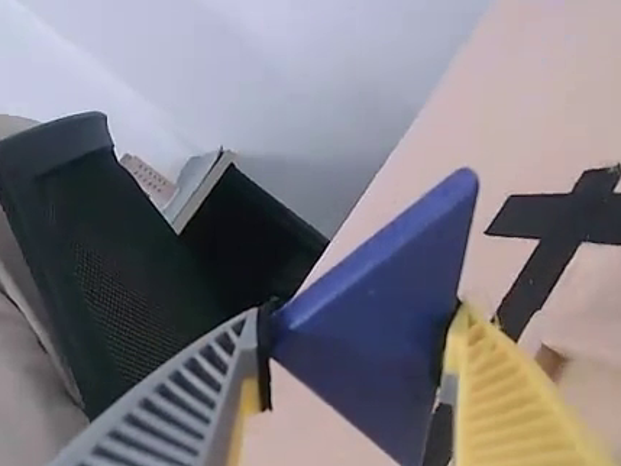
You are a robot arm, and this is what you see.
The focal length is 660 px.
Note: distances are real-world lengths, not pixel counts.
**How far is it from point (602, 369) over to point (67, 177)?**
46.2cm

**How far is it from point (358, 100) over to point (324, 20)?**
14.2cm

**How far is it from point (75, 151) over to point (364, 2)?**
43.9cm

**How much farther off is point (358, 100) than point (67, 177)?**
44.4cm

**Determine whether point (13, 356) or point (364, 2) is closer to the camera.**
point (13, 356)

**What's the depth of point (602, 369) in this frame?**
16.8cm

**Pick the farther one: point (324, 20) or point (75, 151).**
point (324, 20)

